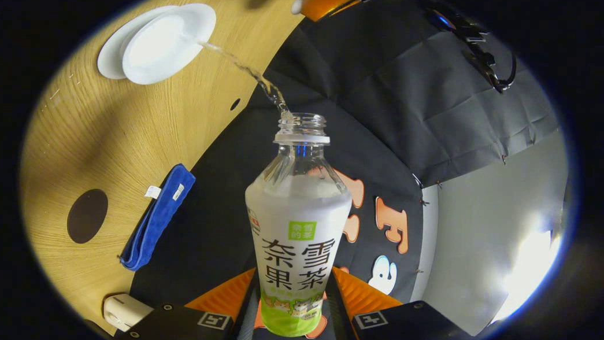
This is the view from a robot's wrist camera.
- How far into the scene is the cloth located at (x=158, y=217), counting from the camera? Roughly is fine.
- 11 in
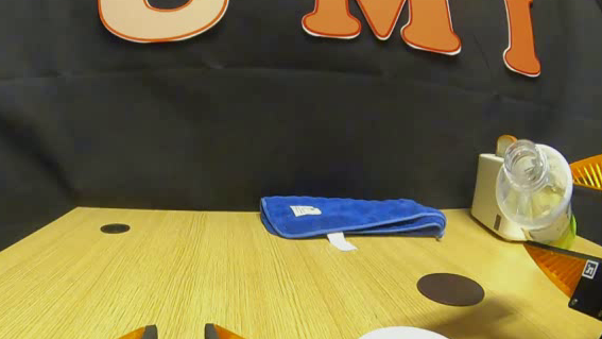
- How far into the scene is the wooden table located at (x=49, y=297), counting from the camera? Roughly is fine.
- 11 in
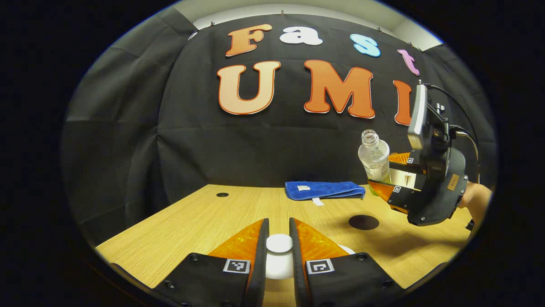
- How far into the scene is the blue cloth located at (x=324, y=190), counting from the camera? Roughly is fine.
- 23 in
